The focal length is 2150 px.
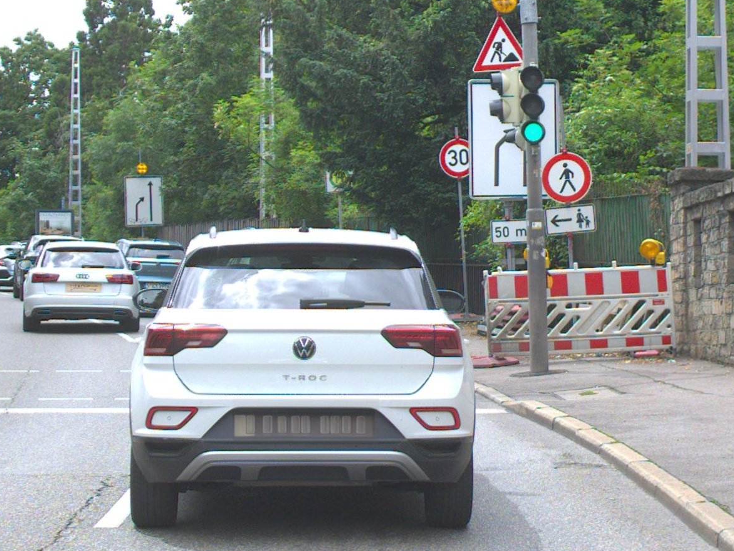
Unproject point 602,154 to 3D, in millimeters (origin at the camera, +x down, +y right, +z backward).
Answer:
(-1676, 3297, -30012)

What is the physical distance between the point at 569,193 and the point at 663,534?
1387 centimetres

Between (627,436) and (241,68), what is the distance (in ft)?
172

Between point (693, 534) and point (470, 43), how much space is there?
2289cm

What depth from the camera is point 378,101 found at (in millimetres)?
34566

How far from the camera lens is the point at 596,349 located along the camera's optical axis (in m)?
23.9

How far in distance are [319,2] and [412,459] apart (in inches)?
1063

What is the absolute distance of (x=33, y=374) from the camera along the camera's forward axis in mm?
24239

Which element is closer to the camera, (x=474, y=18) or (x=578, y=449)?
(x=578, y=449)

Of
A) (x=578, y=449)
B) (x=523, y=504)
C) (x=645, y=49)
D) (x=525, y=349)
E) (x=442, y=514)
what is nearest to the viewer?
(x=442, y=514)

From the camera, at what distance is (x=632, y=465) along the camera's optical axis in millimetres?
14109

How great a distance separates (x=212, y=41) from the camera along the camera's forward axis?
65.0 metres

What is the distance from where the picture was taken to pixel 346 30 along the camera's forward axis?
3673 centimetres

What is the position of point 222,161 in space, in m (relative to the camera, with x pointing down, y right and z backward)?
(-3.69, -4.71, -70.05)

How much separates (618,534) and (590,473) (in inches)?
112

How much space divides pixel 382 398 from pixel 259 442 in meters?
0.62

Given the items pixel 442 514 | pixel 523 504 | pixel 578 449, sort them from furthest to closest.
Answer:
pixel 578 449 → pixel 523 504 → pixel 442 514

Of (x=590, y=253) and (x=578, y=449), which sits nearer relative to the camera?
(x=578, y=449)

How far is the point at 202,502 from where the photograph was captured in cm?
1010

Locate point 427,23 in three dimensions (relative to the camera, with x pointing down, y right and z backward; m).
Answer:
(-4.05, 0.97, -34.84)

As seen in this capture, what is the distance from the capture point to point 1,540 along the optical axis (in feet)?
37.3

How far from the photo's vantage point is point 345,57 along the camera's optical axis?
1362 inches

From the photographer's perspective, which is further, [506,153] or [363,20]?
[363,20]
